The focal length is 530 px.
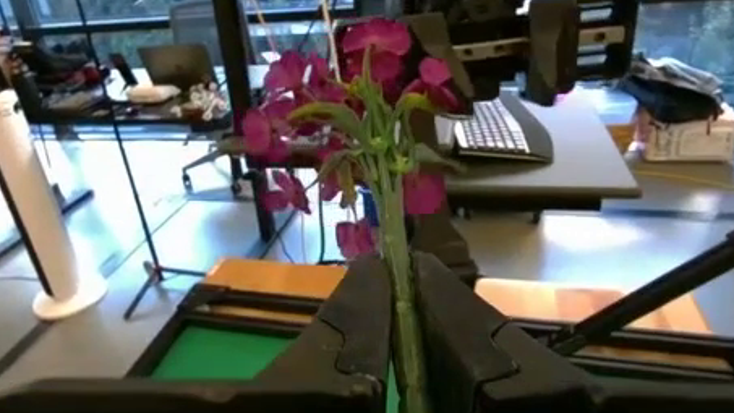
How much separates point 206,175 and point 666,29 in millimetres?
2927

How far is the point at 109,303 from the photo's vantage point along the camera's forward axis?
87.74 inches

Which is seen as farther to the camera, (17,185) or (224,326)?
(17,185)

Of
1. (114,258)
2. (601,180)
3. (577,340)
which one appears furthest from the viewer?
(114,258)

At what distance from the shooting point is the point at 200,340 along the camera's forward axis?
0.748 meters

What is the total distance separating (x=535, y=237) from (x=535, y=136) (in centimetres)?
159.6

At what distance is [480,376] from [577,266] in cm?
248.7

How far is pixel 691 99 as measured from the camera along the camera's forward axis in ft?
9.918

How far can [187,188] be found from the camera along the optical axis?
3.165m

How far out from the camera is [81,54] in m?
2.468

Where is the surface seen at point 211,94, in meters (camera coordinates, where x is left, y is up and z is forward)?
(0.635, 0.455, 2.095)

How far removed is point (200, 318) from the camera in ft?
2.541

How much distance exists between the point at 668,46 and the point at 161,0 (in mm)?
3073

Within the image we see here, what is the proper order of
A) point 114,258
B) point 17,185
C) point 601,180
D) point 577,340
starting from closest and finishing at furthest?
point 577,340
point 601,180
point 17,185
point 114,258

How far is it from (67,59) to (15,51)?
264 millimetres

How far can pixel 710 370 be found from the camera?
2.102 feet

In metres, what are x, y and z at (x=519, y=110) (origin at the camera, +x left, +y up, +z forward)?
(-0.348, 0.221, 1.212)

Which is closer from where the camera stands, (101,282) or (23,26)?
(101,282)

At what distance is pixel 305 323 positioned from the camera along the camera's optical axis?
75.9 cm

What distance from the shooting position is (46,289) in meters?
2.202

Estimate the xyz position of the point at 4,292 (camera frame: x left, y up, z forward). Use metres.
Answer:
(1.643, -0.388, 2.309)

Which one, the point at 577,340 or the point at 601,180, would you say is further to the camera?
the point at 601,180

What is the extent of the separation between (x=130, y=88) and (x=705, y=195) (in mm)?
2911
